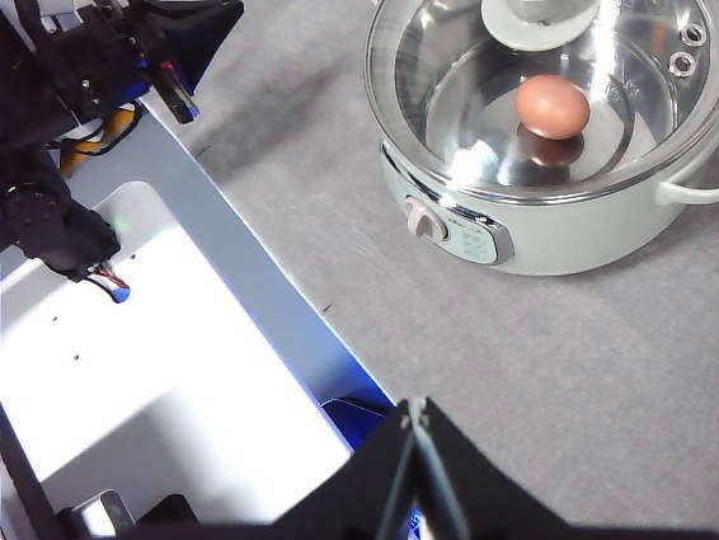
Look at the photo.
(1) If the image were cropped to keep only x < width / 2, would the lid be cut out?
Solution: Yes
(2) If the egg near [551, 107] gets towed away from the middle of the image, which side goes last, right or left?
Solution: Left
